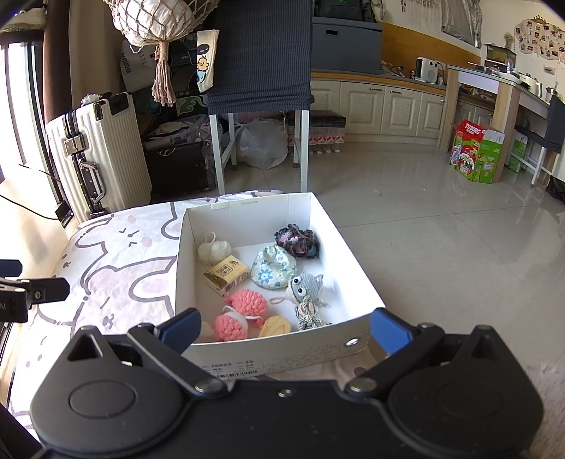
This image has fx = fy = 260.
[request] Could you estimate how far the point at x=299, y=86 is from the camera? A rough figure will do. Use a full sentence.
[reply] From where the picture was taken, the point at x=299, y=86 is about 784 mm away.
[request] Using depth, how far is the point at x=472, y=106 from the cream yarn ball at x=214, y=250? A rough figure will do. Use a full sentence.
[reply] The 3D distance between the point at x=472, y=106 and the cream yarn ball at x=214, y=250 comes to 2489 mm.
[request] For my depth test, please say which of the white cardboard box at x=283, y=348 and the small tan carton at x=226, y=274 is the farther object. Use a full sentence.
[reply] Of the white cardboard box at x=283, y=348 and the small tan carton at x=226, y=274, the more distant from the viewpoint is the small tan carton.
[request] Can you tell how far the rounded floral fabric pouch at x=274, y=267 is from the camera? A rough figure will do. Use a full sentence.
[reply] The rounded floral fabric pouch at x=274, y=267 lies at roughly 491 mm from the camera.
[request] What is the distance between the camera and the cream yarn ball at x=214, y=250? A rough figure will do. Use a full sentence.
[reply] The cream yarn ball at x=214, y=250 has a depth from the camera of 505 mm.
